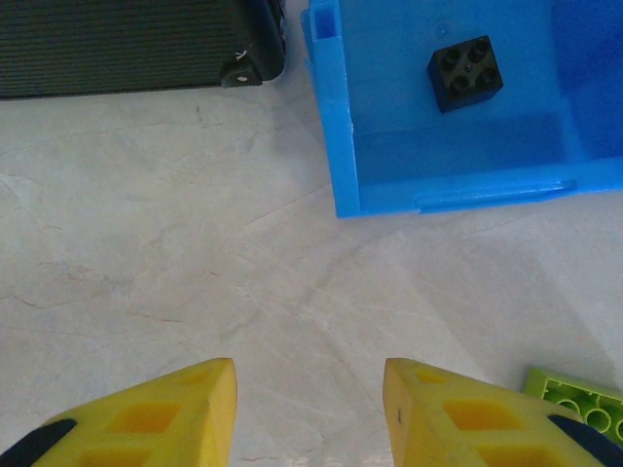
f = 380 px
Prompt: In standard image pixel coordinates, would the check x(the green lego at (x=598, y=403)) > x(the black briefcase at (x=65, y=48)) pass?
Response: yes

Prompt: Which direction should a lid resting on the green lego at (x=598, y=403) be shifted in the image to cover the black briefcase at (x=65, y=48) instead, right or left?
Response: left

